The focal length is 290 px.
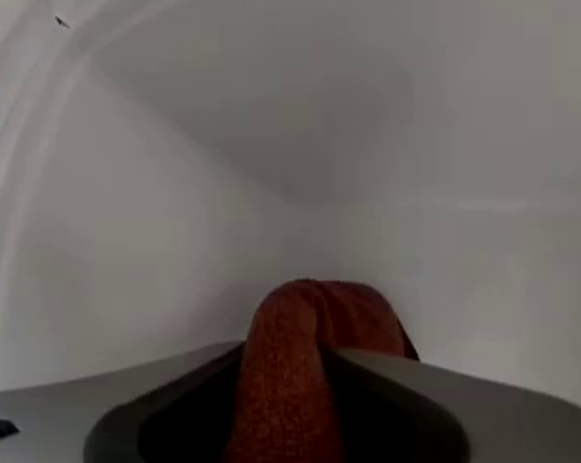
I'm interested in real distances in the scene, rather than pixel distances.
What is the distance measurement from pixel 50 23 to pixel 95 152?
1.90 inches

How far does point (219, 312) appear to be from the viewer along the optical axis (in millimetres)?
139

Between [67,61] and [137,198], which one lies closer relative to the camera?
[67,61]

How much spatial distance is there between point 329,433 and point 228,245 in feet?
0.304

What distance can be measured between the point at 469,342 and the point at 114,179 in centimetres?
18.6

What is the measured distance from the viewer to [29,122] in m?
0.068

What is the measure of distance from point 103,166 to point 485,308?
192 millimetres

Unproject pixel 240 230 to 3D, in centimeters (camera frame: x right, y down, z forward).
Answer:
(-2.6, 0.0, 14.6)

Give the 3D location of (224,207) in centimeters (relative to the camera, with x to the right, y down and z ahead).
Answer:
(-3.2, -1.1, 13.6)

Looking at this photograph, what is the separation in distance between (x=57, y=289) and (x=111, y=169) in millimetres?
46

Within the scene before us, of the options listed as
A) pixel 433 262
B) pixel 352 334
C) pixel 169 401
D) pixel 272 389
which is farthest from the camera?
pixel 433 262

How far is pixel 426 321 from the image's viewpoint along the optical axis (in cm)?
15.1

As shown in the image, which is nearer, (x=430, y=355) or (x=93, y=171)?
(x=93, y=171)

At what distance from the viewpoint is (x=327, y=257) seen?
0.170 metres

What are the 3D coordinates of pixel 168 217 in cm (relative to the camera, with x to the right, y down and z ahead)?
(-5.1, -0.5, 11.4)

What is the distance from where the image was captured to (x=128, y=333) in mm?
103

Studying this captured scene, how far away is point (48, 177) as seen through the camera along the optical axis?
0.075 m

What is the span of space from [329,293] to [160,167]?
3.50 inches

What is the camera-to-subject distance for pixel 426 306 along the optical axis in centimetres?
15.2

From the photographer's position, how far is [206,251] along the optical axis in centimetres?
13.1

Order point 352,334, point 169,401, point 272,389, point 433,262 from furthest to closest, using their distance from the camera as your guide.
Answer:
point 433,262, point 352,334, point 272,389, point 169,401

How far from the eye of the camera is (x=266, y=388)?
87 millimetres

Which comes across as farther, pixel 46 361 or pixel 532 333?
pixel 532 333
